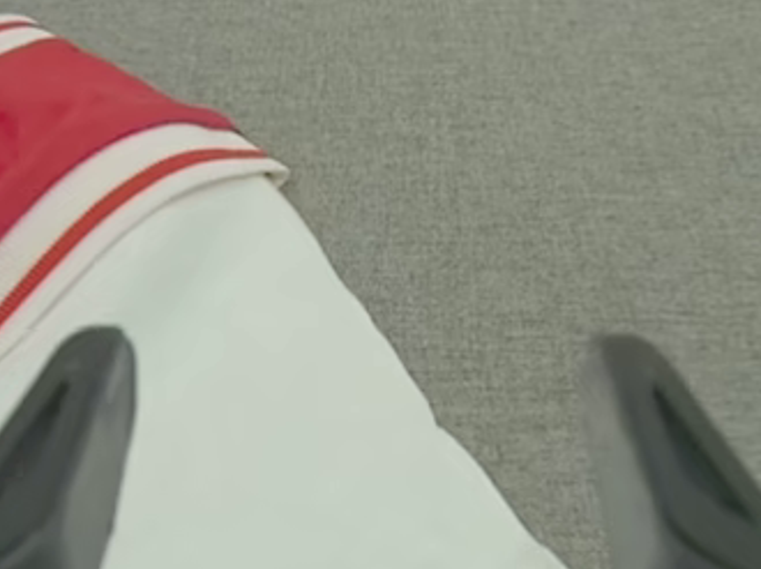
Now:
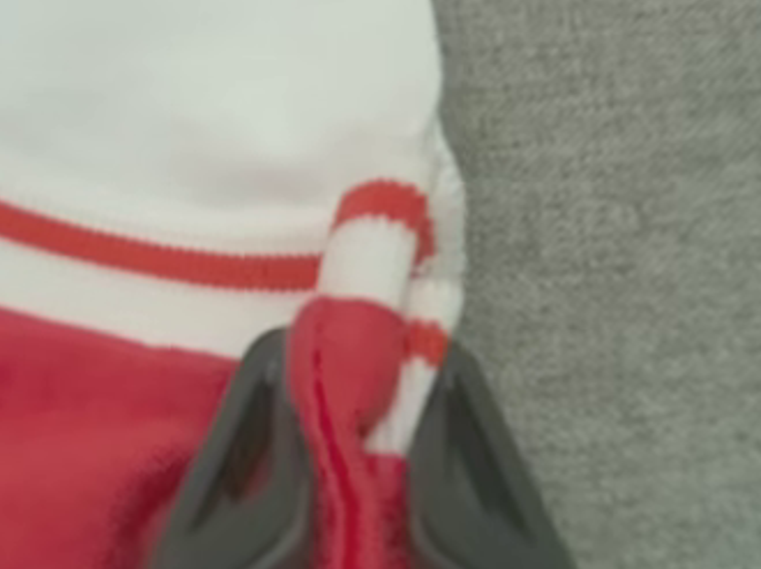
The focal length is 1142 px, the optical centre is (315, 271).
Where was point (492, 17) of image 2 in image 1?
[420, 334]
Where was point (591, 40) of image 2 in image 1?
[477, 354]
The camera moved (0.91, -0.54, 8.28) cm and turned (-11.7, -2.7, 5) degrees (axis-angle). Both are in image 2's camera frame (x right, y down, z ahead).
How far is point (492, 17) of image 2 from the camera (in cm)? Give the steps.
In image 1: (420, 334)
Lens distortion: small
Corrected for the turn = (420, 334) rotated by (11.7, 2.7, -5) degrees = (471, 87)
Parallax in y = 87 - 17 = 70 px
Pixels from centre = 87 - 271 = -184 px
Depth = (focal length * move down - pixels from centre * move ahead) / parallax = (1142 * (-0.54) - (-184) * 8.28) / 70 = (-616.68 - (-1523.52)) / 70 = 906.84 / 70 = 13.0 cm
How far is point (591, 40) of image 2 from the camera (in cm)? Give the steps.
In image 1: (477, 354)
Lens distortion: small
Corrected for the turn = (477, 354) rotated by (11.7, 2.7, -5) degrees = (530, 103)
Parallax in y = 103 - 40 = 63 px
Pixels from centre = 103 - 271 = -168 px
Depth = (focal length * move down - pixels from centre * move ahead) / parallax = (1142 * (-0.54) - (-168) * 8.28) / 63 = (-616.68 - (-1391.04)) / 63 = 774.36 / 63 = 12.3 cm
